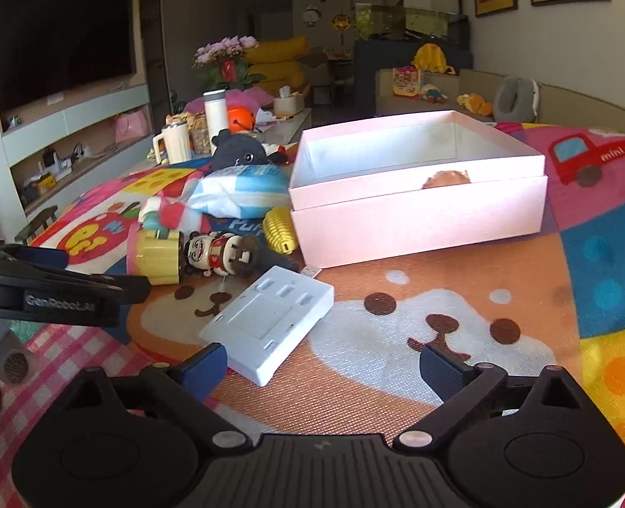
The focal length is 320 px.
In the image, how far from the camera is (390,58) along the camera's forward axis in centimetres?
209.0

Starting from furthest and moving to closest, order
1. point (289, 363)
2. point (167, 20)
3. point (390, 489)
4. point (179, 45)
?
point (179, 45) > point (167, 20) > point (289, 363) > point (390, 489)

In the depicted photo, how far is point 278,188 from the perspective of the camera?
0.928 ft

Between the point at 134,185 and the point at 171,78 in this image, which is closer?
the point at 134,185

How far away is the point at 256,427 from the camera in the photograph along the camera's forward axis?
5.40 inches

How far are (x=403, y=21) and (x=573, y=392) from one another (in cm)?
299.7

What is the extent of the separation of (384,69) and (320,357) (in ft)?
8.320

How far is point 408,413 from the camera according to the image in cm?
13.9

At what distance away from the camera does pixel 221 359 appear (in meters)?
0.119

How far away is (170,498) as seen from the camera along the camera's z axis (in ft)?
0.116

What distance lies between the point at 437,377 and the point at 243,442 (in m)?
0.080

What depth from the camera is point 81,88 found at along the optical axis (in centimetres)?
170.0

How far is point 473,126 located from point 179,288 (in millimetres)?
334

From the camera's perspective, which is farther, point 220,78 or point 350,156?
point 220,78

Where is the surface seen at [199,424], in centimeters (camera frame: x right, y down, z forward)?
(-2.5, 3.6, 5.8)

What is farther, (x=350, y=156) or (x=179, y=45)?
(x=179, y=45)

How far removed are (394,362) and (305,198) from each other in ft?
0.383

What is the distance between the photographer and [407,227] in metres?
0.214

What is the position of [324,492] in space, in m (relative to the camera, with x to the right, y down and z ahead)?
(0.002, 0.038, 0.040)

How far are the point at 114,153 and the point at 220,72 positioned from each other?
49.60 inches

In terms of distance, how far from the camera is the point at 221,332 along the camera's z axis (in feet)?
0.553

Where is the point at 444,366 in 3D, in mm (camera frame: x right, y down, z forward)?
(47, 40, 101)

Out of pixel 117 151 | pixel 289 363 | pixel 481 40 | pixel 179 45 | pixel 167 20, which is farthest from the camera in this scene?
pixel 179 45
